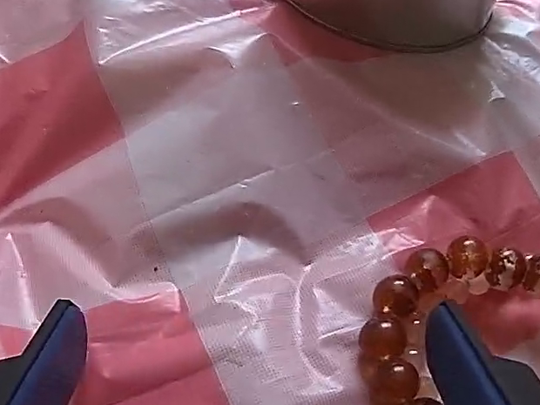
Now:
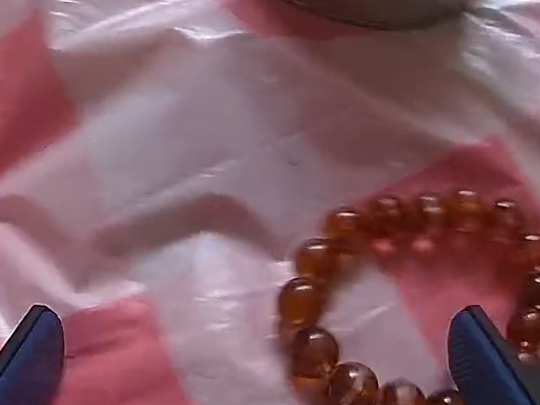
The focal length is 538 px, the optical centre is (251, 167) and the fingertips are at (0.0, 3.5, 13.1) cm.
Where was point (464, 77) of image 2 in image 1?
[481, 99]
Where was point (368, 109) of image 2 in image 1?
[392, 127]
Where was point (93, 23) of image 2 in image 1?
[135, 40]
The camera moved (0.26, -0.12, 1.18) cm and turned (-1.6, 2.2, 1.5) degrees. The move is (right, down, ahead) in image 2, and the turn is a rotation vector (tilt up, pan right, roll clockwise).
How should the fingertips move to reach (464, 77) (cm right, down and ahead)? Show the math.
Match in image 1: (481, 99)
Lens distortion: too large to triangulate
Depth by eye: about 16.2 cm
Right of the camera: about 6.9 cm
Down from the camera: about -2.9 cm
From the fingertips = (right, down, depth) - fingertips = (6.9, -2.9, 16.2) - (0.0, 3.5, 13.1) = (6.9, -6.4, 3.1) cm
Is that point where the fingertips would close? no
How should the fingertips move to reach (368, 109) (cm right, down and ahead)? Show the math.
Match in image 1: (392, 127)
Lens distortion: small
With the camera's turn undone = (392, 127) rotated by (1.6, -2.2, -1.5) degrees = (369, 109)
Parallax in x = 369 - 368 = 1 px, too small to triangulate
Depth by eye: about 15.2 cm
Right of the camera = (x - centre x) * depth / focal length = (368 - 251) * 15.2 / 538 = 3.3 cm
Down from the camera = (y - centre y) * depth / focal length = (109 - 167) * 15.2 / 538 = -1.6 cm
From the fingertips = (right, down, depth) - fingertips = (3.3, -1.6, 15.2) - (0.0, 3.5, 13.1) = (3.3, -5.1, 2.1) cm
Is that point where the fingertips would close? no
